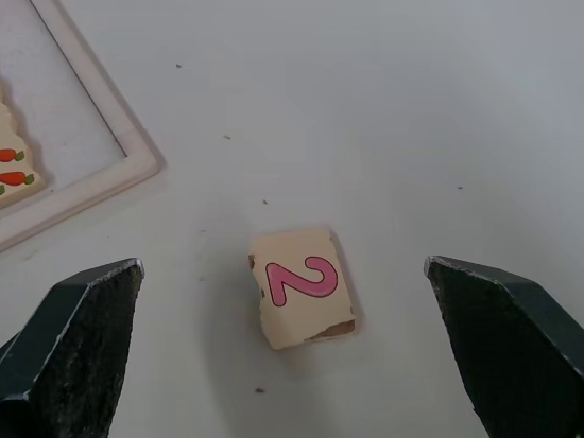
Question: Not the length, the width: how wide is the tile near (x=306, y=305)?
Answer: 1.0 inches

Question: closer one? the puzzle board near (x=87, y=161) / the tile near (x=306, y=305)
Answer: the tile

